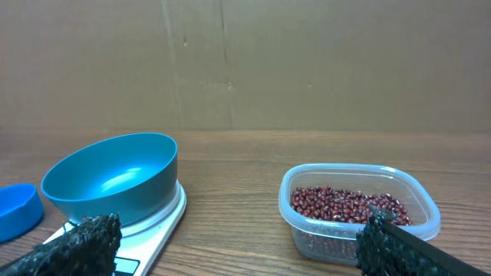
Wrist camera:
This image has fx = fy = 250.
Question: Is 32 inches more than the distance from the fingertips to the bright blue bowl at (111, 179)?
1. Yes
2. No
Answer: 1

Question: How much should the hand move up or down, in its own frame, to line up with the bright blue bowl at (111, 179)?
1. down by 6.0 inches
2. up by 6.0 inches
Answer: 1

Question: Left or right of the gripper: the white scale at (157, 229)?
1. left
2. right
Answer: 1

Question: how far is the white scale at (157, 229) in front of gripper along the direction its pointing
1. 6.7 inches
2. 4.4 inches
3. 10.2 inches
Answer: 1

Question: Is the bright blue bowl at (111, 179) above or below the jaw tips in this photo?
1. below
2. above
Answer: 2

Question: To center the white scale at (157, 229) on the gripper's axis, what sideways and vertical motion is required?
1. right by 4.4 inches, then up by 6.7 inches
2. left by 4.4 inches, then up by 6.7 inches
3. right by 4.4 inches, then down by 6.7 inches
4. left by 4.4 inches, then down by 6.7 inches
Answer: 4

